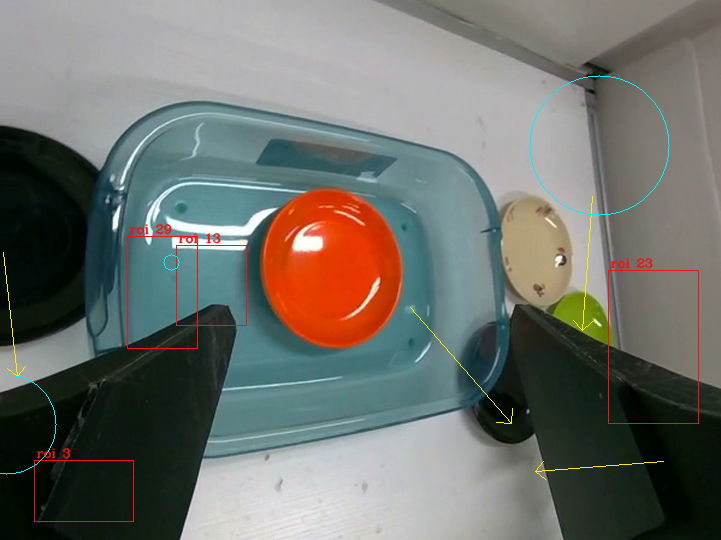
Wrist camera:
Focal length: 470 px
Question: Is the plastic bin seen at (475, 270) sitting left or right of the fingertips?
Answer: right

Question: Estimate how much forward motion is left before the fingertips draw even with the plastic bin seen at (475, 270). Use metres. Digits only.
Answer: 0.232

